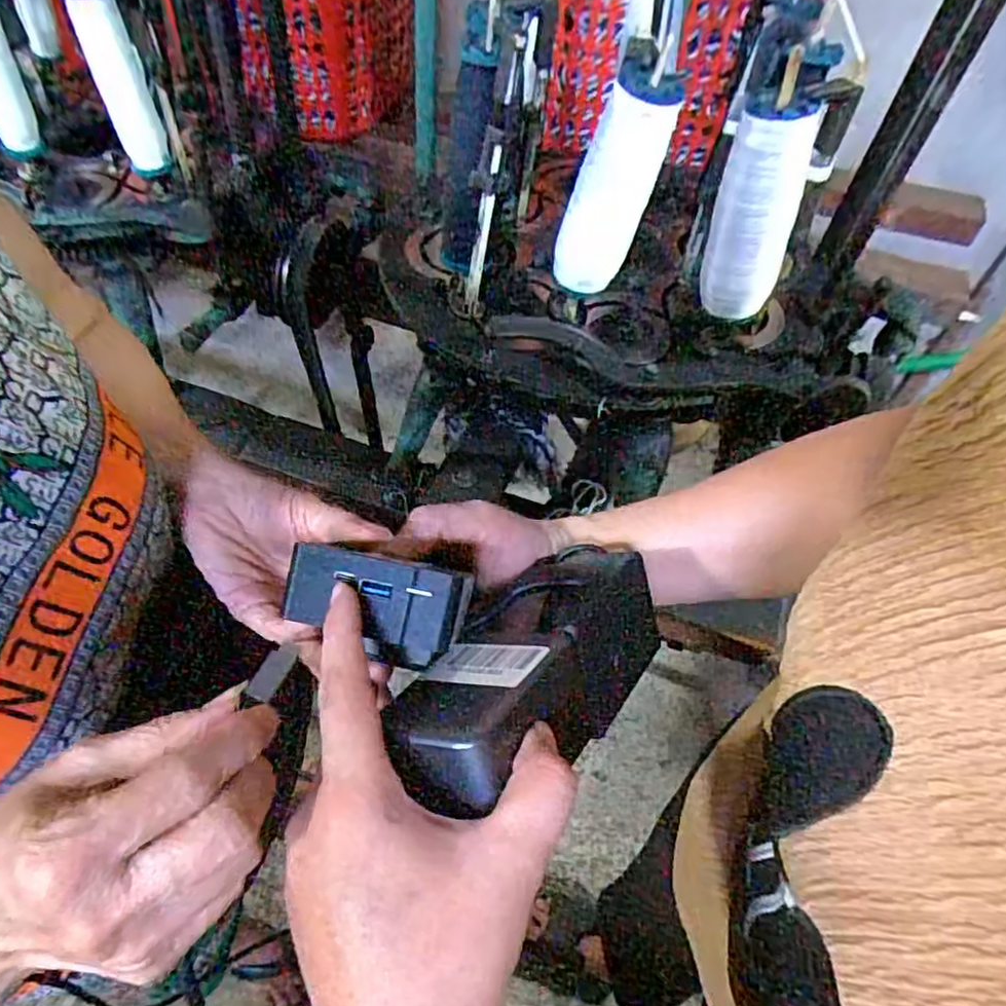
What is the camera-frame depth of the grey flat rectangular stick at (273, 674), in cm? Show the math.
Opposite edges: (292, 645), (250, 704)
Actual size across the line of sight ≈ 2.7 cm
Size in pixels = sqrt((292 - 250)^2 + (704 - 645)^2) = 72 px
Focal length ≈ 670 px
Distance from the camera = focal length * actual size / size in pixels = 670 * 2.7 / 72 = 25.1 cm
